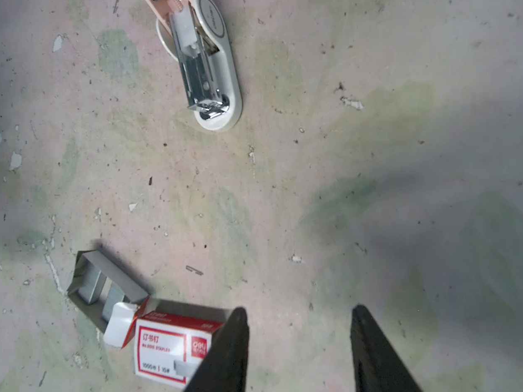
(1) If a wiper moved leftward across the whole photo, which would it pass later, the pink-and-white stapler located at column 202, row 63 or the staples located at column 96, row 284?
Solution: The staples
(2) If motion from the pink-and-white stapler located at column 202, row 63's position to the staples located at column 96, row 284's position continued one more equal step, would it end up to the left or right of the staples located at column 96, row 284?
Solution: Left
